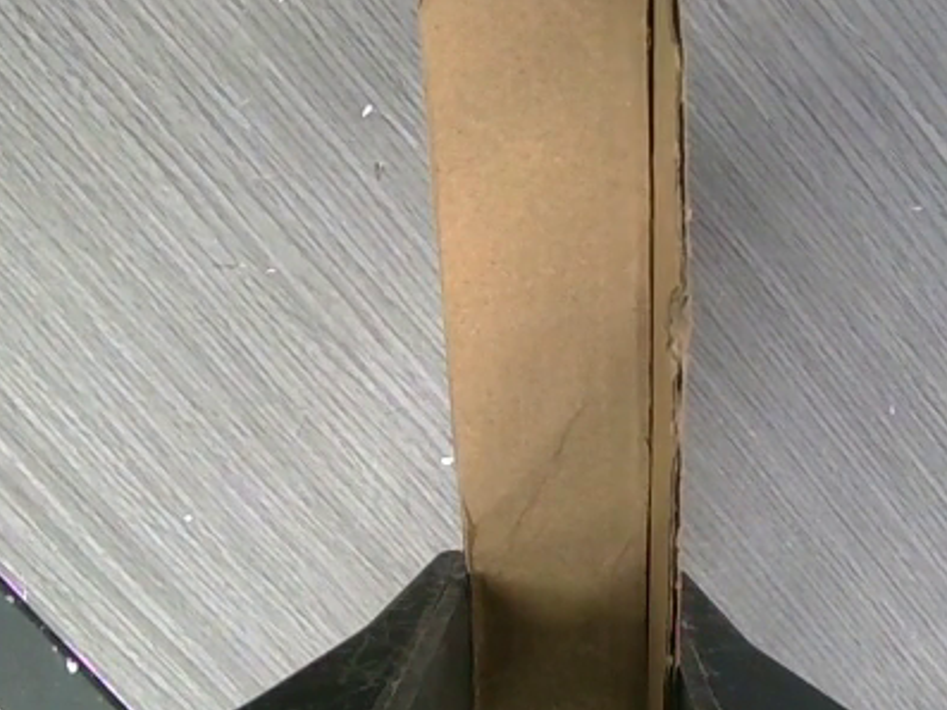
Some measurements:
Q: Figure out the distance from the fingertips to the cardboard sheet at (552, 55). Give it in metres. Digits only.
A: 0.078
